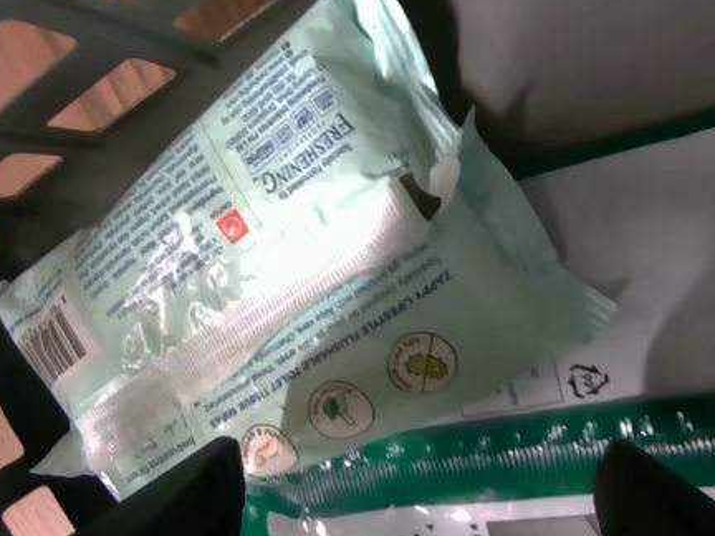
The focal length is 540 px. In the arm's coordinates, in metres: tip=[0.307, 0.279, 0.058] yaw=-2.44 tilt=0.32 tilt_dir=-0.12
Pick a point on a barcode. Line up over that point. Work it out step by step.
Barcode: at (52, 344)
Going straight down, the gripper lands at: (433, 410)
Error right in the picture: about -0.082 m
Error up in the picture: about 0.013 m
Picture right, in the arm's axes = (cos(yaw), sin(yaw)) = (cos(-2.44), sin(-2.44)) = (-0.764, -0.645)
Picture up, in the arm's axes = (-sin(yaw), cos(yaw)) = (0.645, -0.764)
Move = error right * picture right + error up * picture up = -0.082 * (-0.764, -0.645) + 0.013 * (0.645, -0.764) = (0.071, 0.043) m
New position = tip + move = (0.307, 0.279) + (0.071, 0.043) = (0.378, 0.322) m
Length of the move = sqrt(0.071^2 + 0.043^2) = 0.083 m
Lined up to begin with (within 0.02 m)? 0.083 >= 0.02, so no
